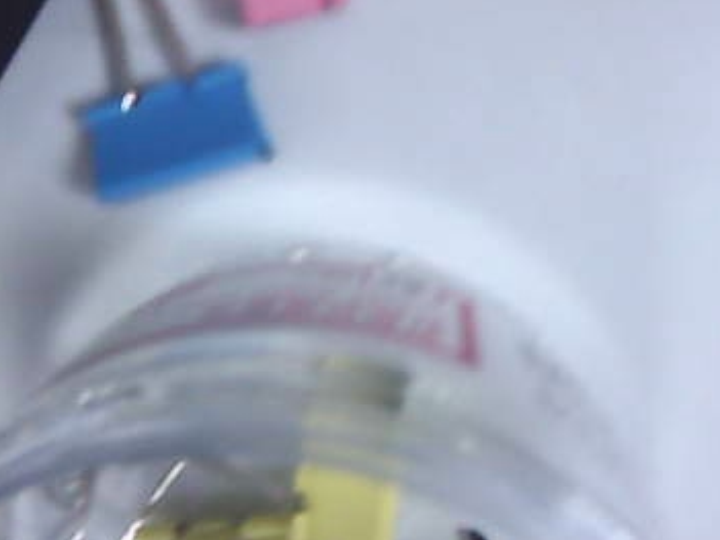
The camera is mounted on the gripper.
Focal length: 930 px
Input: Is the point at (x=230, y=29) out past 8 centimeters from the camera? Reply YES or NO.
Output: YES.
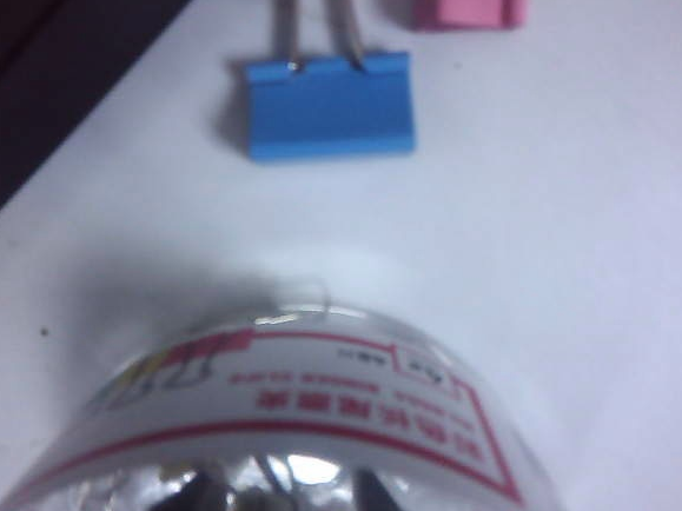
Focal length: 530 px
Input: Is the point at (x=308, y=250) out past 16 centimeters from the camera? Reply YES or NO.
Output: NO.
